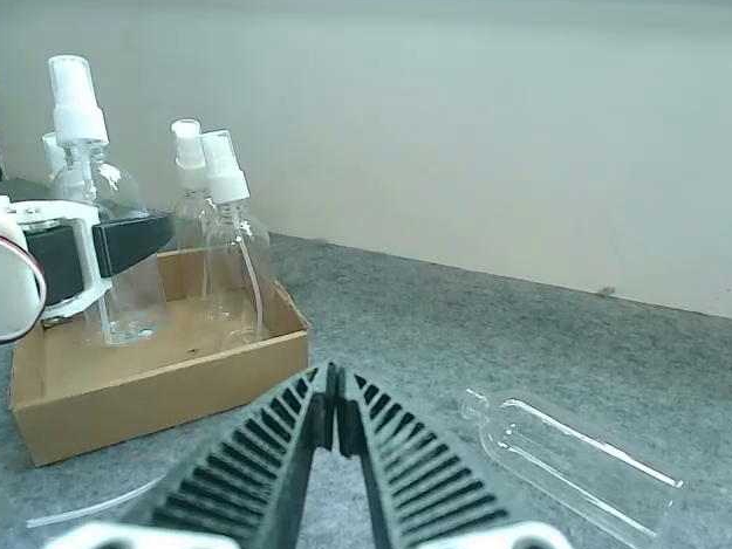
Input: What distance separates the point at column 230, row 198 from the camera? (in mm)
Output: 313 millimeters
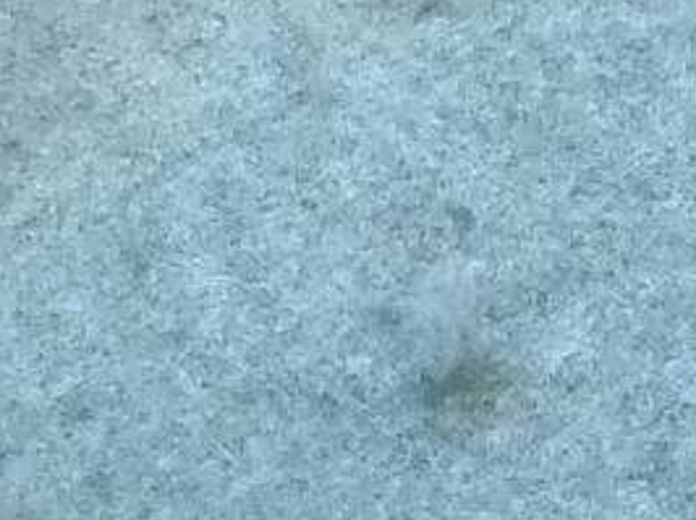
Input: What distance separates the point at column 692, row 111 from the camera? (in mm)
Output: 245 millimeters
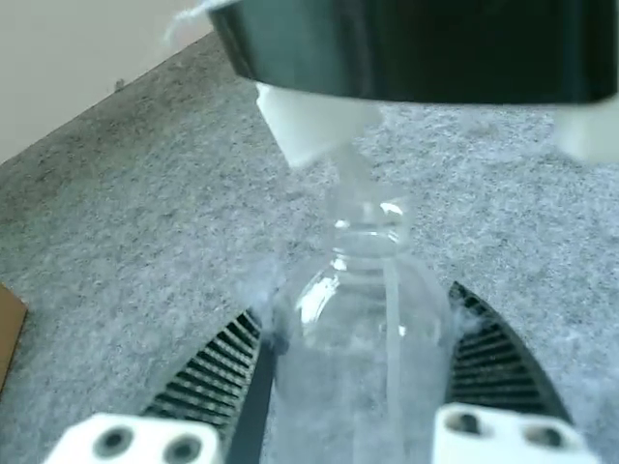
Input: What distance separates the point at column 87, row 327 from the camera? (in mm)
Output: 257 millimeters
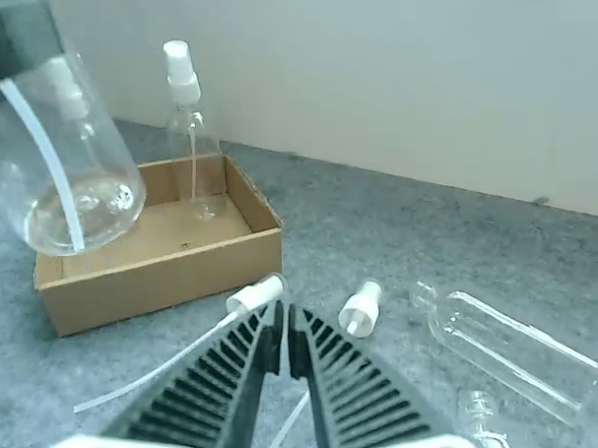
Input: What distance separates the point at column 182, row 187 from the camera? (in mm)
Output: 396 millimeters
